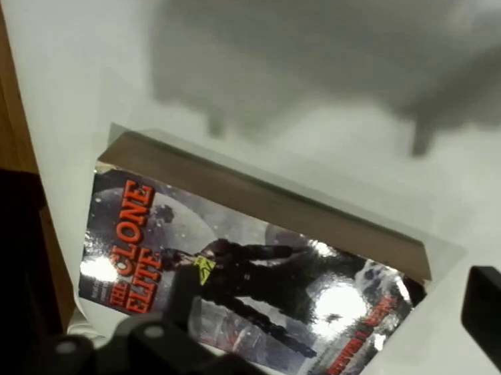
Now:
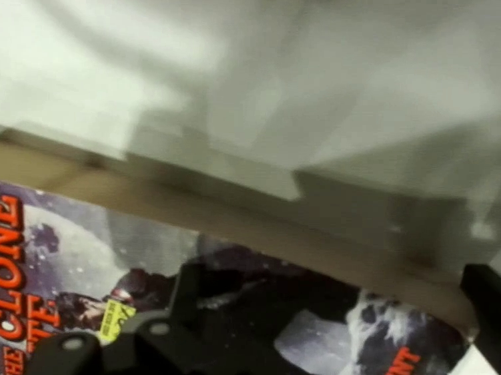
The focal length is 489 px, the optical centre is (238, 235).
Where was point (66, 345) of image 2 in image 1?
on the gripper
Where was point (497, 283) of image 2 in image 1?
on the gripper
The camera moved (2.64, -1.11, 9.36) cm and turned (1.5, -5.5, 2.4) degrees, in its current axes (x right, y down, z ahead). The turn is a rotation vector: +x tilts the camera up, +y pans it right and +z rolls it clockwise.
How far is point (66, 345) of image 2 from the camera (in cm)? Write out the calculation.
In image 1: it moves with the camera, so can't triangulate
Estimated depth: about 10.7 cm
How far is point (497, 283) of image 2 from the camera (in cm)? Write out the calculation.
In image 1: it moves with the camera, so can't triangulate
Estimated depth: about 14.2 cm
